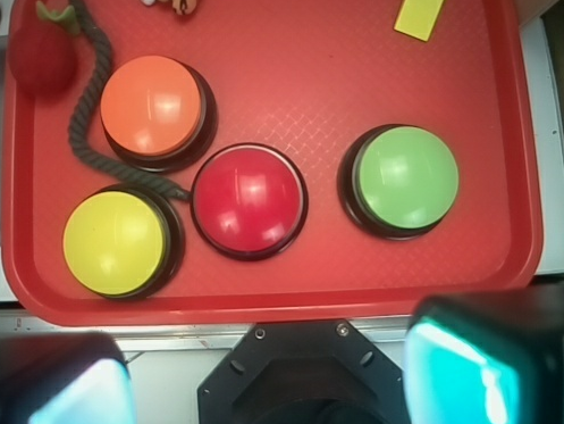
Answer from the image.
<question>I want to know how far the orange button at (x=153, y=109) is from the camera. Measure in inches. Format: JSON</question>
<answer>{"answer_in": 9.8}</answer>
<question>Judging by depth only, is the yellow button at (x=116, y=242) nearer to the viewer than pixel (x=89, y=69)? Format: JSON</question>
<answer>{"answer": true}</answer>
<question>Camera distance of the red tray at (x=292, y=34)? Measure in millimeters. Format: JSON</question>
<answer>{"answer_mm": 292}</answer>
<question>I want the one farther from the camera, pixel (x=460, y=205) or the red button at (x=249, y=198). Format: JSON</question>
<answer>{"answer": "pixel (x=460, y=205)"}</answer>
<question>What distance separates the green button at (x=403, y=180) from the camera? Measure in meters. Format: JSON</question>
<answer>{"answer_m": 0.261}</answer>
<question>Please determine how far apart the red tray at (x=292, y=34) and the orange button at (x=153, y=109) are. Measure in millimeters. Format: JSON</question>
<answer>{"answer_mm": 125}</answer>
